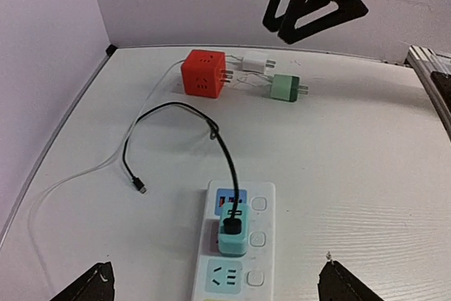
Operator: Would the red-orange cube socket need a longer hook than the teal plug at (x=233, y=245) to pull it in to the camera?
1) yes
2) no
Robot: 1
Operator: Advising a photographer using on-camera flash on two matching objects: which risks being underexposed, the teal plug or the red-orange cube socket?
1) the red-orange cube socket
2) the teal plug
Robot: 1
